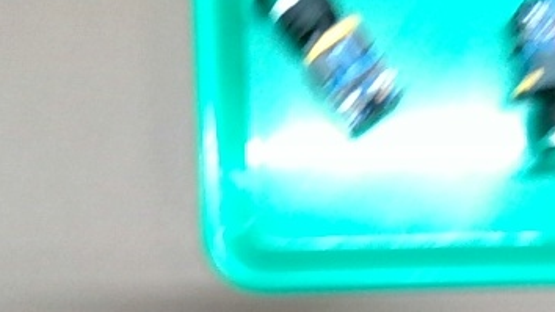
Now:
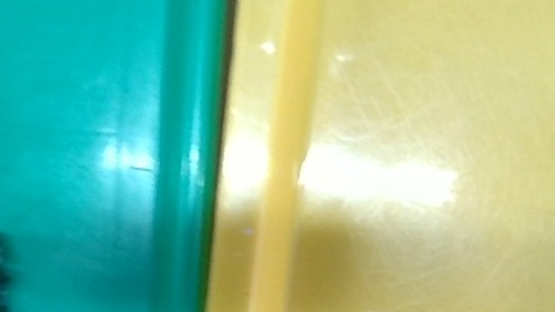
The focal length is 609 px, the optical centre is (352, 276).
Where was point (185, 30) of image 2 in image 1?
out of view
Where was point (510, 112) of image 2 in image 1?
out of view
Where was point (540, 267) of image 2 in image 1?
out of view
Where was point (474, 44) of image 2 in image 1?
out of view
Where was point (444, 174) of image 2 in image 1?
out of view
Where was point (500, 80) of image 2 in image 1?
out of view
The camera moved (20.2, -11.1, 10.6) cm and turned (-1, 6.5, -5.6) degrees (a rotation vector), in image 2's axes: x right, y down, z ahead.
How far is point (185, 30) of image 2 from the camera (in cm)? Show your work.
Match in image 1: out of view, so can't triangulate
Depth by eye ≈ 18.4 cm
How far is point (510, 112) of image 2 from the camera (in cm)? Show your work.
Match in image 1: out of view, so can't triangulate
Depth by eye ≈ 21.4 cm
